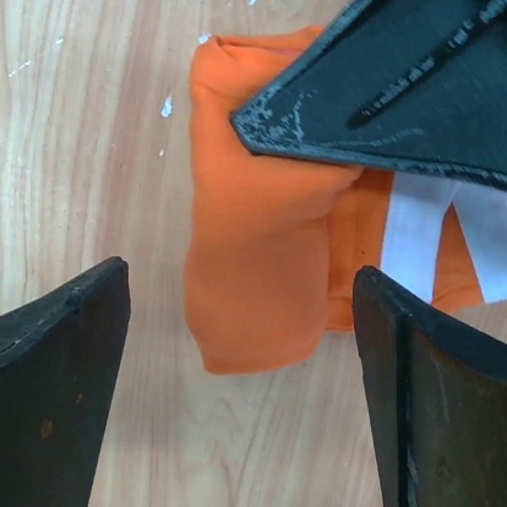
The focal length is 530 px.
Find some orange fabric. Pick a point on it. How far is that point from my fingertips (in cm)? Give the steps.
Where the fingertips would meet: at (239, 273), depth ≈ 14.9 cm
Orange fabric: at (289, 213), depth ≈ 15.6 cm
Ahead = object depth − fingertip depth = 15.6 − 14.9 = 0.7 cm
Right of the fingertips ≈ 1.5 cm
Down from the fingertips ≈ -1.7 cm
Distance = √(ahead² + right² + down²) = √(0.7² + 1.5² + (-1.7)²) = 2.4 cm
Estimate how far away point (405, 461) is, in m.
0.093
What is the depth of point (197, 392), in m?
0.207
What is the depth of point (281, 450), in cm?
21.9
